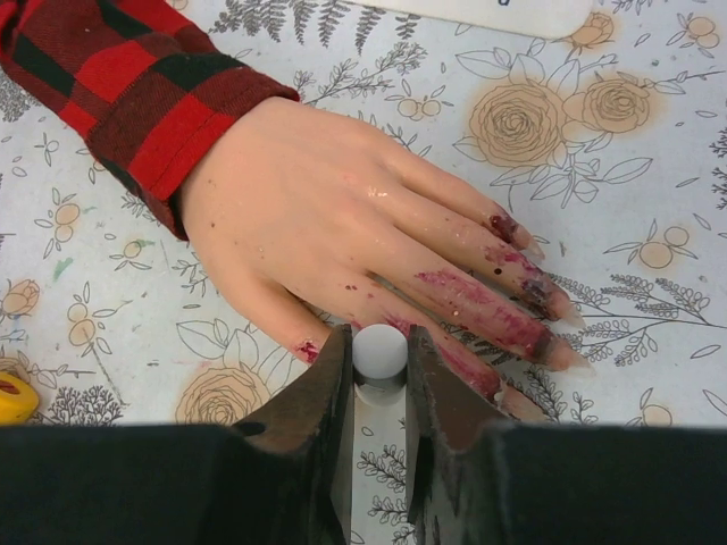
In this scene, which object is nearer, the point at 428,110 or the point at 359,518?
the point at 359,518

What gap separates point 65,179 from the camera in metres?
0.25

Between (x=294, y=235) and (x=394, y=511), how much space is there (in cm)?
10.5

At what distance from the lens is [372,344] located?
0.424 feet

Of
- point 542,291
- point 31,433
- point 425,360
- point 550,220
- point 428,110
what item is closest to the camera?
point 31,433

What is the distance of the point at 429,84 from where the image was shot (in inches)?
8.75

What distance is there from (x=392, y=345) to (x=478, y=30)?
0.17 metres

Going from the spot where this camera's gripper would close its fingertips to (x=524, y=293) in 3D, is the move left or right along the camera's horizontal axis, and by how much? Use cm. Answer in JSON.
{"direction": "right", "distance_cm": 5.2}

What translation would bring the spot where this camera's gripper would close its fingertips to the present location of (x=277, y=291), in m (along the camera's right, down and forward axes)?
(-0.037, -0.013, 0.036)

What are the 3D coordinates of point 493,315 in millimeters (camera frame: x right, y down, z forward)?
(44, 14, 163)

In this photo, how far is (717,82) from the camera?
0.644 feet

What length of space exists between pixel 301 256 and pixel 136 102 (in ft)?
0.28

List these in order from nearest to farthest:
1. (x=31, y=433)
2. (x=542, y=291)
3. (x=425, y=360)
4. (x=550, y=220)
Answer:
(x=31, y=433)
(x=425, y=360)
(x=542, y=291)
(x=550, y=220)

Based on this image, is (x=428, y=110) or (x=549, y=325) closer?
(x=549, y=325)

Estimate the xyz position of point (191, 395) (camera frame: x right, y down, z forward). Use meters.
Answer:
(-0.070, 0.050, 0.202)

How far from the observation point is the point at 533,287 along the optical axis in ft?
0.56

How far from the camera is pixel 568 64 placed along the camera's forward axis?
0.694ft

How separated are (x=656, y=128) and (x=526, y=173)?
0.182 feet

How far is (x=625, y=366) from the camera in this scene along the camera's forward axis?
173 millimetres

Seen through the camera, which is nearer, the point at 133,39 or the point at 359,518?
the point at 359,518

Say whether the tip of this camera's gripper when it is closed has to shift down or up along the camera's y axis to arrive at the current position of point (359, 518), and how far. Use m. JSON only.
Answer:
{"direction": "down", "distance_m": 0.069}

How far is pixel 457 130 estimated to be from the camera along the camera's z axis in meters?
0.21

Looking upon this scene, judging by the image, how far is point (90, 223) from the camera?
9.33 inches

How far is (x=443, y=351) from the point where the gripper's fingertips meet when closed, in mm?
28

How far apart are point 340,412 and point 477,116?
0.17m

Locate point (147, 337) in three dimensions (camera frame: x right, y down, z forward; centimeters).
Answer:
(-9.3, 2.8, 21.4)

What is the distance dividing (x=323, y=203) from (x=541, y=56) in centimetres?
12.7
